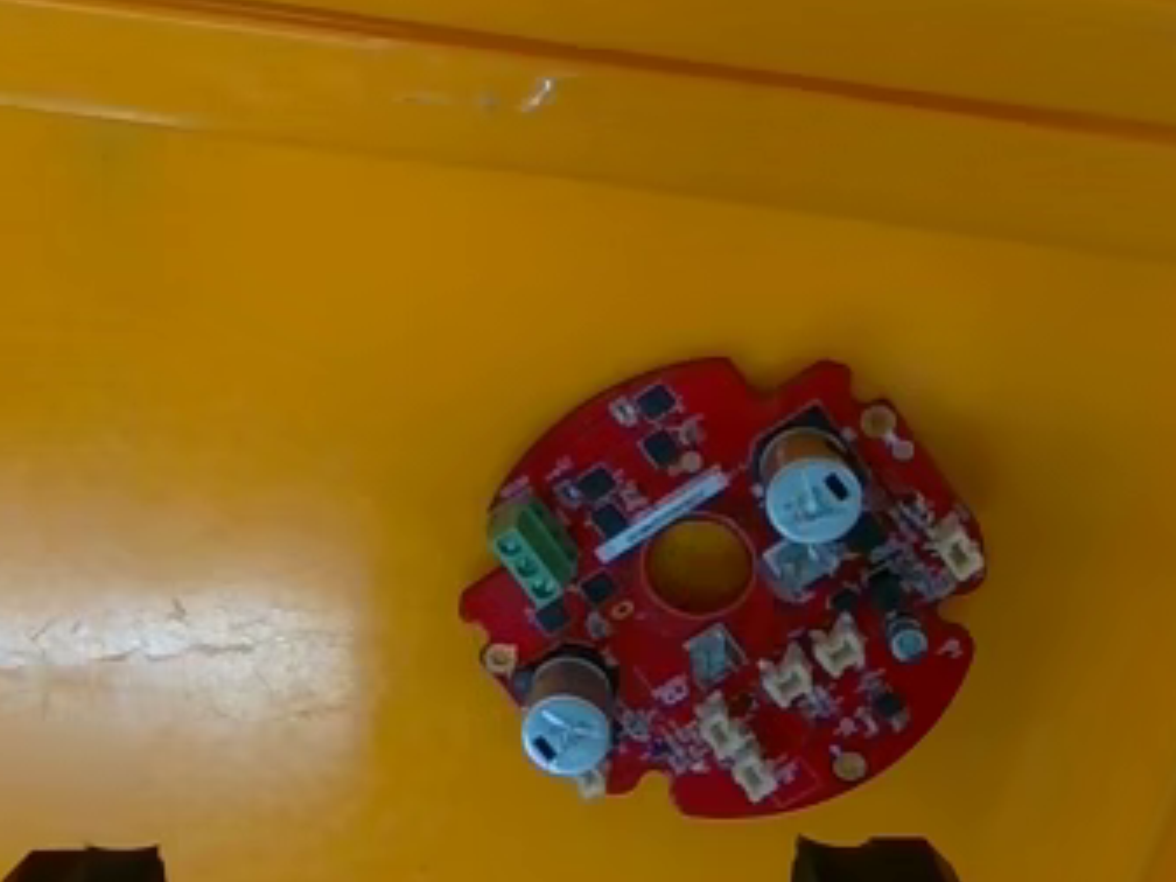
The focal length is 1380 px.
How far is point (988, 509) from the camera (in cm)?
25.8
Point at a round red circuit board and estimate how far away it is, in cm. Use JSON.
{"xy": [652, 540], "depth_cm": 25.7}
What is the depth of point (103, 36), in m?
0.17
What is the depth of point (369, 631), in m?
0.27
